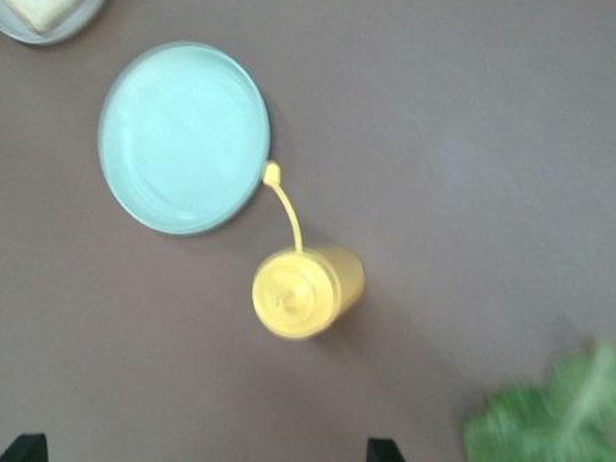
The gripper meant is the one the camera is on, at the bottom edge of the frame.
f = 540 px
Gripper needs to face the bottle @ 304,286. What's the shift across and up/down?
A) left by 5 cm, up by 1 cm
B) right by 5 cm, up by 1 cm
B) right by 5 cm, up by 1 cm
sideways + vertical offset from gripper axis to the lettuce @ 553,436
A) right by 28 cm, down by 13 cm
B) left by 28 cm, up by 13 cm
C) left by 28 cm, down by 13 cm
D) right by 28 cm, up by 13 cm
A) right by 28 cm, down by 13 cm
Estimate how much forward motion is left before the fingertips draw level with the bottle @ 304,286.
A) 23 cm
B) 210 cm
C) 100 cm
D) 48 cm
A) 23 cm
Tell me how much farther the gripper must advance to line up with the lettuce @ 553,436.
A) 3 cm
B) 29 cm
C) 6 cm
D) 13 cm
B) 29 cm
